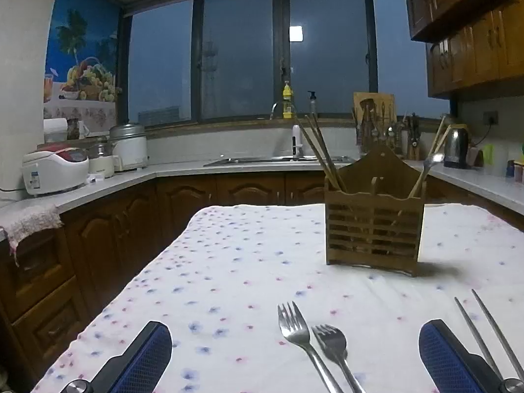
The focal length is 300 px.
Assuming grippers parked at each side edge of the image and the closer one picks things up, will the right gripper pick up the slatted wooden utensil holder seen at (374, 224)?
yes
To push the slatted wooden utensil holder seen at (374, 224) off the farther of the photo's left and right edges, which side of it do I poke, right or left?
right
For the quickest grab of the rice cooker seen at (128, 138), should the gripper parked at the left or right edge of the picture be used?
left
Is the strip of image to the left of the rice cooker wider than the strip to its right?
no
